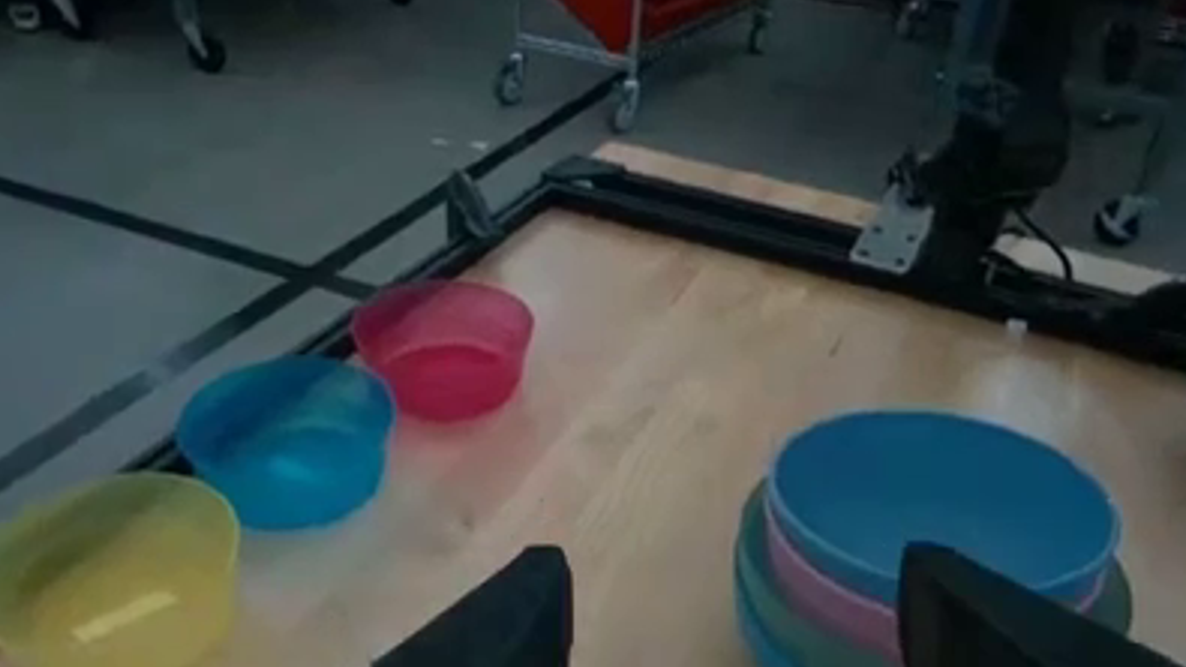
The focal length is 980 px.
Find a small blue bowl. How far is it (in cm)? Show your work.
Position in the image: (286, 425)
Edges: (178, 443), (385, 443)
Size in the image = 385 − 178 = 207 px
Real size ≈ 11.3 cm
Depth = focal length × real size / size in the image = 980 × 11.3 / 207 = 53.5 cm
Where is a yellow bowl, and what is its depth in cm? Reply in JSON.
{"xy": [97, 578], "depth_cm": 48.6}
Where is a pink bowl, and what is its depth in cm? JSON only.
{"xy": [854, 614], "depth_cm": 37.2}
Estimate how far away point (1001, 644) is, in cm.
8.1
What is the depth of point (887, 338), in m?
0.768
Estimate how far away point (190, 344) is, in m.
2.010
